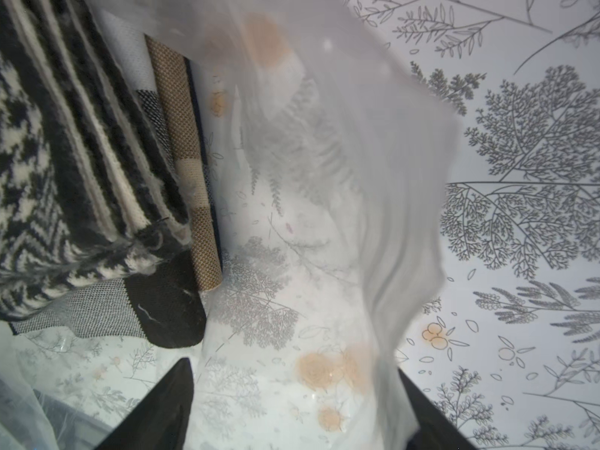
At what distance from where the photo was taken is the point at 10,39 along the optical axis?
0.12 metres

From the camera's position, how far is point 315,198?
0.18m

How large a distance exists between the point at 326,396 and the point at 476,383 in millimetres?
104

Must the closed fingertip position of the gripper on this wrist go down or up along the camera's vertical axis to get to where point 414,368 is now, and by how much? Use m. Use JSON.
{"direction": "down", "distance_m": 0.042}

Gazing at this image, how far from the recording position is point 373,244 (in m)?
0.18

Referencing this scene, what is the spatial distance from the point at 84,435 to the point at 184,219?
1.154 ft

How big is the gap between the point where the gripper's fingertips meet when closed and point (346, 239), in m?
0.11

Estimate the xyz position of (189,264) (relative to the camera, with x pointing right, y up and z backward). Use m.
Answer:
(-0.077, -0.026, -0.170)

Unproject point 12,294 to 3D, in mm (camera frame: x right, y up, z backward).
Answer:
(-189, -42, -150)

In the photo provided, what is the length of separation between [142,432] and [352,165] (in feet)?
0.54

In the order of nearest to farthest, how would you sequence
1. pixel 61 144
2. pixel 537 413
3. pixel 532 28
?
1. pixel 61 144
2. pixel 532 28
3. pixel 537 413

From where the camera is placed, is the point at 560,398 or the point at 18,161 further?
the point at 560,398

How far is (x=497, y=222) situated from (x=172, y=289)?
207 mm

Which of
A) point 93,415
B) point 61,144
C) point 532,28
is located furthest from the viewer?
point 93,415

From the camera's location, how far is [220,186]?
0.20 metres

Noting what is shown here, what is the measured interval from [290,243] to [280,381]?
0.11 meters

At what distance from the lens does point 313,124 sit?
0.18 m

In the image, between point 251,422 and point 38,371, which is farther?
point 38,371

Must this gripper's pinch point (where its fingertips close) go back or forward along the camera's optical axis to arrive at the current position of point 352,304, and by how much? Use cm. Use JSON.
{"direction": "forward", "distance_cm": 9.4}

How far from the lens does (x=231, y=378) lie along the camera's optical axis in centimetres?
22.4

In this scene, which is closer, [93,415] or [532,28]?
[532,28]

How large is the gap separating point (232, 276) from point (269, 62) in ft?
0.51

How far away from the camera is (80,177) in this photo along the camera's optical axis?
122mm

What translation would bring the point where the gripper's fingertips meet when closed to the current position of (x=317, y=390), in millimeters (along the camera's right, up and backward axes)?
(20, -74, -110)

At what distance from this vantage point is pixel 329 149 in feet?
0.58

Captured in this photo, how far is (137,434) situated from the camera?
60 millimetres

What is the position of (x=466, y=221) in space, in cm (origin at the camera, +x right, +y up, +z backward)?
(10.2, 0.2, -16.4)
